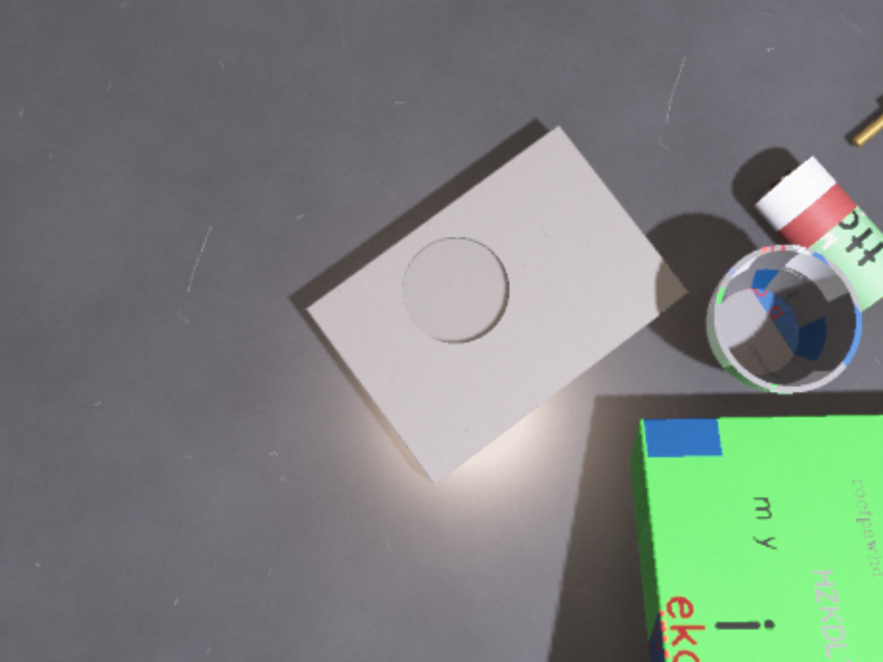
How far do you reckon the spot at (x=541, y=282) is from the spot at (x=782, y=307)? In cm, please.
8.4 centimeters
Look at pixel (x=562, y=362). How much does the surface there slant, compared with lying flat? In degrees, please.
0 degrees
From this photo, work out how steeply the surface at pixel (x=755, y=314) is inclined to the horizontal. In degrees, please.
0 degrees
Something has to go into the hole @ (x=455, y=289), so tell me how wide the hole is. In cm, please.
3.6 centimeters
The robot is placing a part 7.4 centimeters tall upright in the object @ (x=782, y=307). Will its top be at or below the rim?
no
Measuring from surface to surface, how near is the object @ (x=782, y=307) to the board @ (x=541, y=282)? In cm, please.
0.8 centimeters
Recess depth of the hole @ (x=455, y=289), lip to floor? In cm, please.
0.4 centimeters
